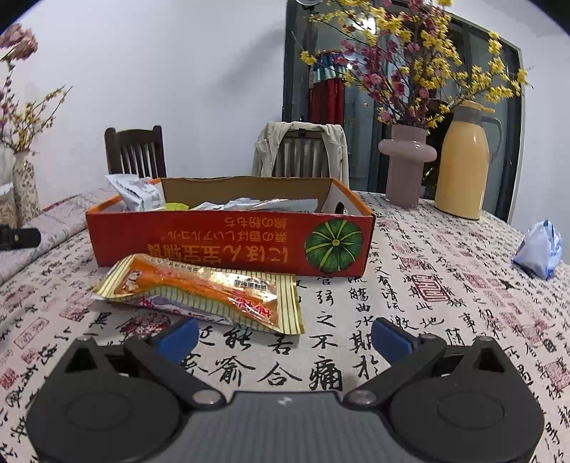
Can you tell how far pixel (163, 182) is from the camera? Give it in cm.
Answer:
44.5
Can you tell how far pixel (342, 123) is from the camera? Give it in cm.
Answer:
140.4
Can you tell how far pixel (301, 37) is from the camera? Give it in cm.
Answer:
159.8
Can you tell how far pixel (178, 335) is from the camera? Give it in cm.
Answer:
10.5
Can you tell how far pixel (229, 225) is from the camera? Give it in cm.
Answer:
24.9
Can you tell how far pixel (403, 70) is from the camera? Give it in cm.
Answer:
39.7
